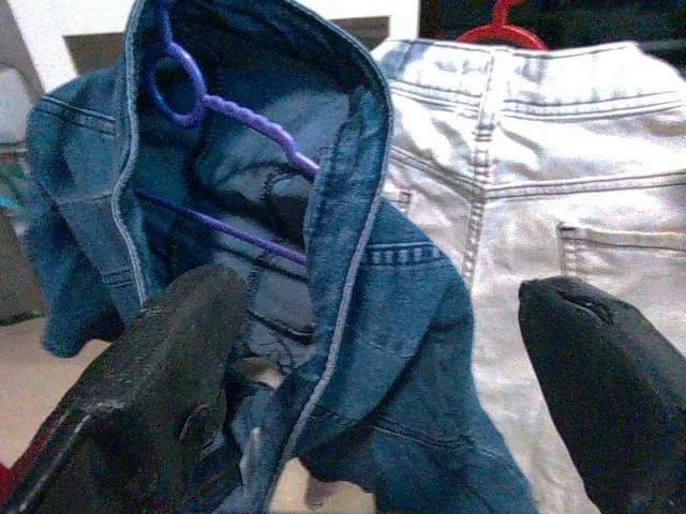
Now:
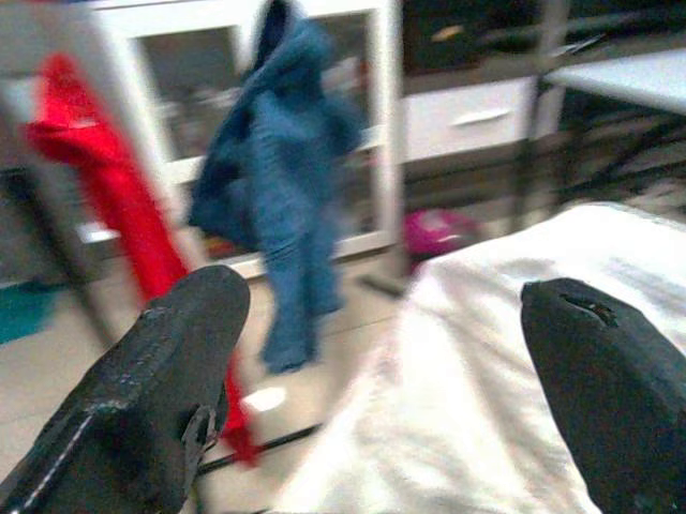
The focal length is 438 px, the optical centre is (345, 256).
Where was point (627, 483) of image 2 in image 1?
on the gripper
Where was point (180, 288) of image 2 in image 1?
on the gripper
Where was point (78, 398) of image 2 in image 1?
on the gripper
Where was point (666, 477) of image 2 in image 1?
on the gripper
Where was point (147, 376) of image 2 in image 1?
on the gripper
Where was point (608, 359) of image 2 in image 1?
on the gripper
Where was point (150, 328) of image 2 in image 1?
on the gripper
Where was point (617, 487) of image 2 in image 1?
on the gripper
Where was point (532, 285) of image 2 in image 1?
on the gripper
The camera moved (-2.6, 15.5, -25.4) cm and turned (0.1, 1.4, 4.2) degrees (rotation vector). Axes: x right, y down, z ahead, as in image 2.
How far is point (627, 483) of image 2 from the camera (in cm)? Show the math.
Match in image 1: it moves with the camera, so can't triangulate
Estimated depth ≈ 6.7 cm
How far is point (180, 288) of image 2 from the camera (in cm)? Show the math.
Match in image 1: it moves with the camera, so can't triangulate
Estimated depth ≈ 8.3 cm
